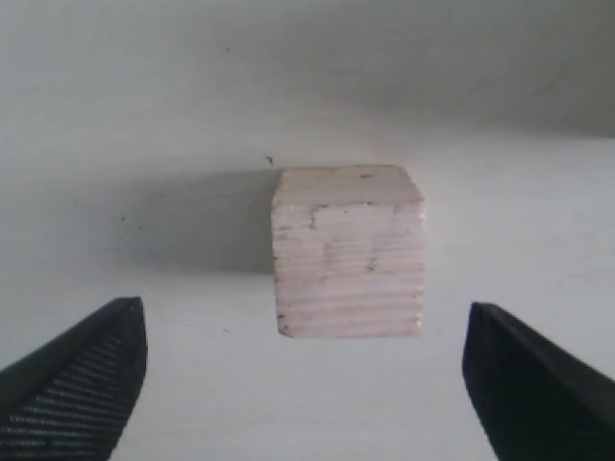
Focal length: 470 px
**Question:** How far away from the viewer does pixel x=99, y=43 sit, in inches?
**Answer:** It's roughly 7.1 in from the lens.

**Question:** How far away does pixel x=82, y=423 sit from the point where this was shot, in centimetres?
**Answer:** Roughly 8.9 cm from the viewpoint.

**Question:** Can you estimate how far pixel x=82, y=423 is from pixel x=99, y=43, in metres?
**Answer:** 0.143 m or so.

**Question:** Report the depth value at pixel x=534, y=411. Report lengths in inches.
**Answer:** Its depth is about 3.5 in.

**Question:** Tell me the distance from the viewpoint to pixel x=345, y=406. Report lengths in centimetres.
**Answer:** It's 23.4 cm away.

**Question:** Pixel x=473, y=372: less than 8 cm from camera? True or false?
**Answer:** false

